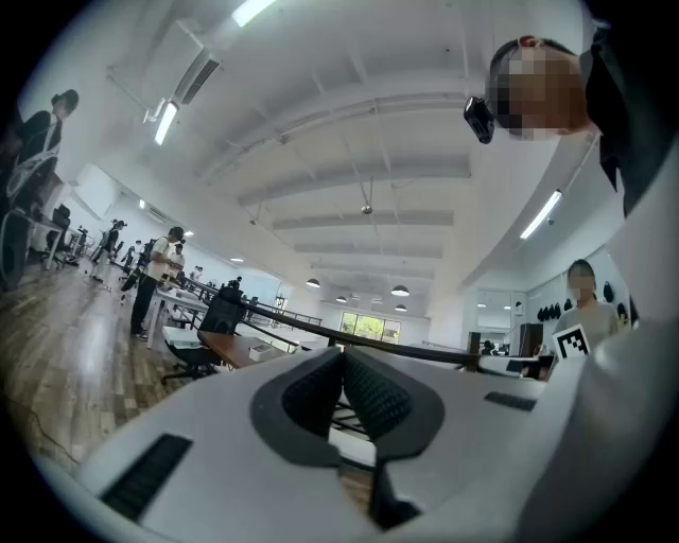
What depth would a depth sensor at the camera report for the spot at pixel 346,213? 4.0 m
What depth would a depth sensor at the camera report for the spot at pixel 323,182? 3.0 m
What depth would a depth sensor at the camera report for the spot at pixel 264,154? 2.4 m
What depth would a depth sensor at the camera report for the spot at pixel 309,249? 5.8 m
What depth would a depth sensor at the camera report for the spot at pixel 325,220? 4.4 m
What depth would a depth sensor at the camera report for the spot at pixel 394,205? 3.3 m
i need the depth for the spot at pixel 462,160 1.9 m
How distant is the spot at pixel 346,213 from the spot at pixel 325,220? 0.7 m
